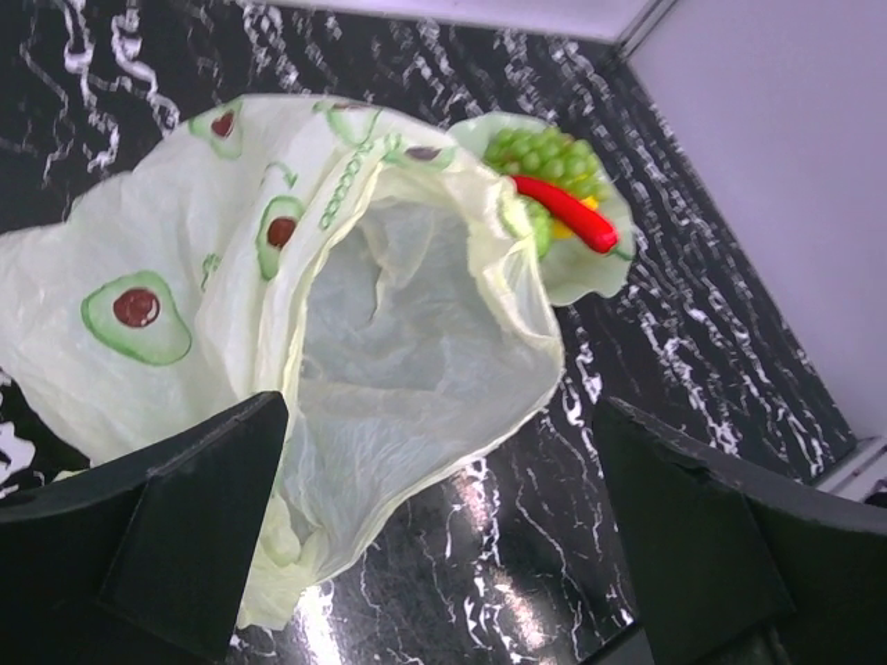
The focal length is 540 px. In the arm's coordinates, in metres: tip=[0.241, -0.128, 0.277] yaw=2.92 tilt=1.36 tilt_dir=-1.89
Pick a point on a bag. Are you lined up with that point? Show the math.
Bag: at (309, 248)
Where the gripper would land if it went straight down: (298, 509)
Error right in the image ≈ -0.025 m (as if seen from straight overhead; perspective puts the point's pixel right of the landing spot)
Error up in the image ≈ 0.120 m
Image right, in the arm's axes = (cos(yaw), sin(yaw)) = (cos(2.92), sin(2.92)) = (-0.976, 0.220)
Image up, in the arm's axes = (-sin(yaw), cos(yaw)) = (-0.220, -0.976)
Move = error right × image right + error up × image up = -0.025 × (-0.976, 0.220) + 0.120 × (-0.220, -0.976) = (-0.002, -0.123) m
New position = tip + move = (0.241, -0.128) + (-0.002, -0.123) = (0.239, -0.251) m
Length of the move = √((-0.002)² + (-0.123)²) = 0.123 m
Lined up (within 0.02 m)? 0.123 ≥ 0.02, so no
